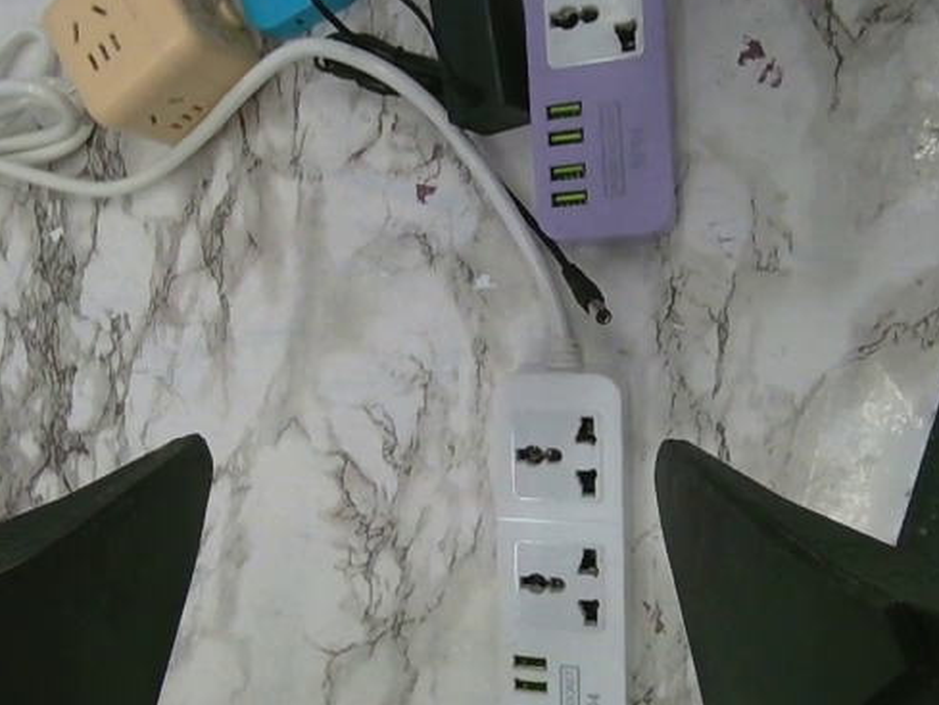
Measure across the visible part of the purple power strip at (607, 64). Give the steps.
Actual span ≈ 4.8 cm
Edge pixels: (530, 68), (668, 61)
Apparent span = √((668 − 530)² + (68 − 61)²) = 138 px
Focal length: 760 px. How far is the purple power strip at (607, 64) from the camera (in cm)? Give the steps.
Depth = focal length × actual span / apparent span = 760 × 4.8 / 138 = 26.4 cm
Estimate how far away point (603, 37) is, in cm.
26.2
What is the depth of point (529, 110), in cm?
28.5
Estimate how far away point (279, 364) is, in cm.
34.5
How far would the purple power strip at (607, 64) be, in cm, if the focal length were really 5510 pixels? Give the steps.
Depth = focal length × actual span / apparent span = 5510 × 4.8 / 138 = 191.7 cm
